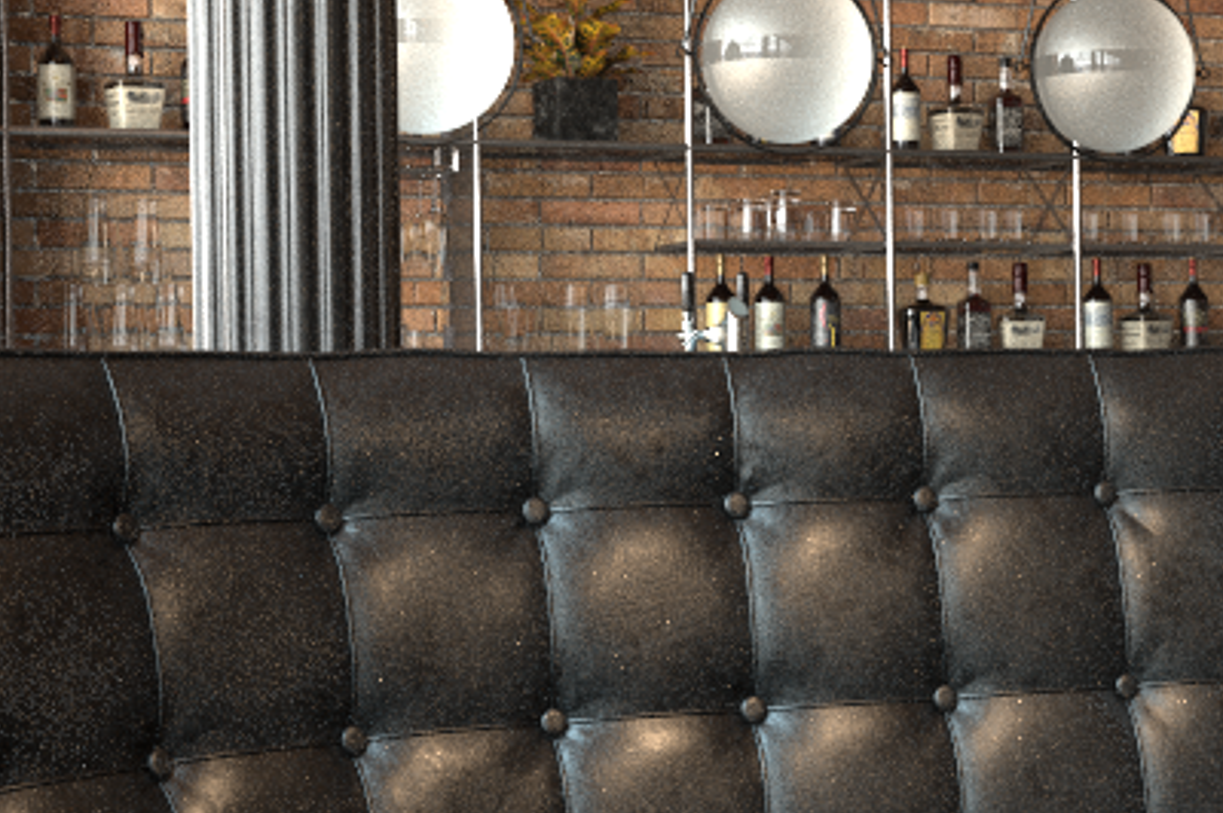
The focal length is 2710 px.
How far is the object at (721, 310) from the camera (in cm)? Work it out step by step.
Edge pixels: (721, 256), (727, 353)
Actual size ~ 25.8 cm
Size in pixels = sqrt((727 - 721)**2 + (353 - 256)**2) = 97 px
Distance = focal length * actual size / size in pixels = 2710 * 25.8 / 97 = 720.8 cm
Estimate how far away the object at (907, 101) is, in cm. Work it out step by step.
Edge pixels: (904, 50), (911, 152)
Actual size ~ 28.1 cm
Size in pixels = sqrt((911 - 904)**2 + (152 - 50)**2) = 102 px
Distance = focal length * actual size / size in pixels = 2710 * 28.1 / 102 = 746.6 cm
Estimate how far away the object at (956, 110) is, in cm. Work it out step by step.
Edge pixels: (954, 53), (953, 153)
Actual size ~ 27.5 cm
Size in pixels = sqrt((954 - 953)**2 + (153 - 53)**2) = 100 px
Distance = focal length * actual size / size in pixels = 2710 * 27.5 / 100 = 745.2 cm
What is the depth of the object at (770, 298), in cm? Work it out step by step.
Edge pixels: (770, 255), (768, 353)
Actual size ~ 26.2 cm
Size in pixels = sqrt((770 - 768)**2 + (353 - 255)**2) = 98 px
Distance = focal length * actual size / size in pixels = 2710 * 26.2 / 98 = 724.5 cm
